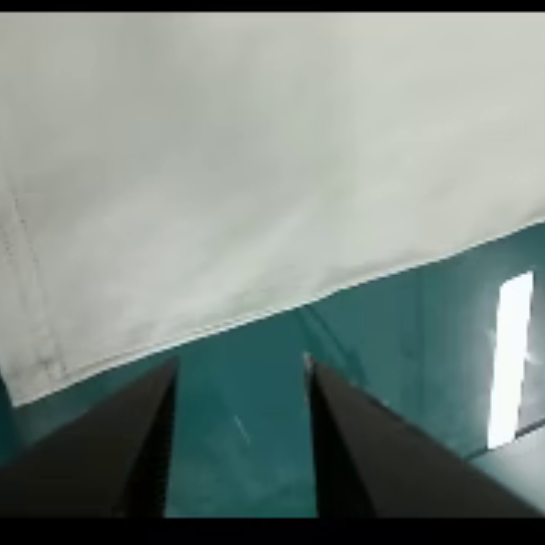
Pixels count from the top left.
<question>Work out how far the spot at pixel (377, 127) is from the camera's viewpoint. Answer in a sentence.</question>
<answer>The range from the camera to the spot at pixel (377, 127) is 23.6 centimetres.</answer>
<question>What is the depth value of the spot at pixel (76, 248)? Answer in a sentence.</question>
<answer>The distance between the lens and the spot at pixel (76, 248) is 20.8 centimetres.</answer>
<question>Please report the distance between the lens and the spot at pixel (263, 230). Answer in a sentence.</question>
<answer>Along the camera's viewing axis, the spot at pixel (263, 230) is 23.3 centimetres out.</answer>
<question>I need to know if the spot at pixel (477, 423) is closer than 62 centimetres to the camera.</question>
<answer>Yes</answer>
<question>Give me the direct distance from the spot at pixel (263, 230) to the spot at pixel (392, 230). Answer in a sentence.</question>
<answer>The Euclidean distance from the spot at pixel (263, 230) to the spot at pixel (392, 230) measures 5.1 centimetres.</answer>
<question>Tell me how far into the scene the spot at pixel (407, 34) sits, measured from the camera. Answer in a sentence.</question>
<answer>The distance between the lens and the spot at pixel (407, 34) is 22.7 centimetres.</answer>
